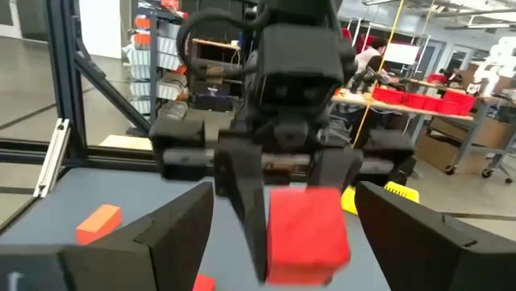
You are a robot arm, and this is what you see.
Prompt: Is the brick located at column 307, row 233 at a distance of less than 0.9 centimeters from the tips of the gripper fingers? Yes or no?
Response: No.

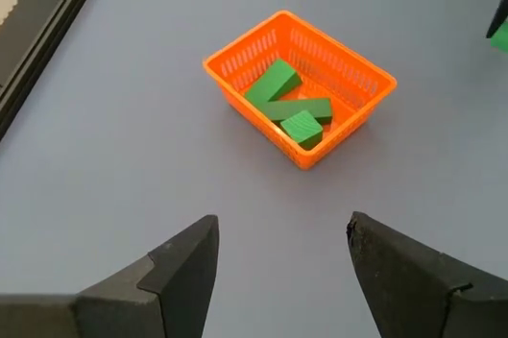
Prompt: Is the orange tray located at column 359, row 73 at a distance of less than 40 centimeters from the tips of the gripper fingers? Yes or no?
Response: Yes.

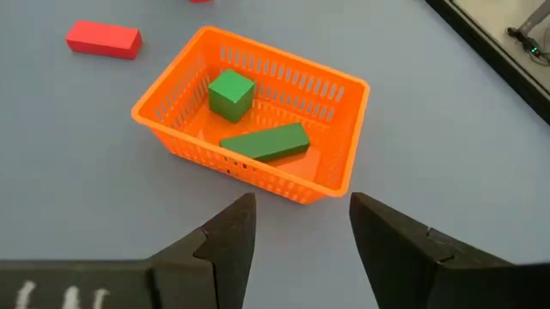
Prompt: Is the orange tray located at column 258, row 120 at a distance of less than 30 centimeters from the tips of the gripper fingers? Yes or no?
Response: Yes.

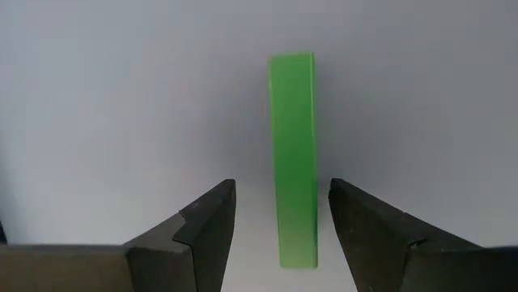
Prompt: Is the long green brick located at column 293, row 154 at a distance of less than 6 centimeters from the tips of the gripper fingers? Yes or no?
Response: Yes.

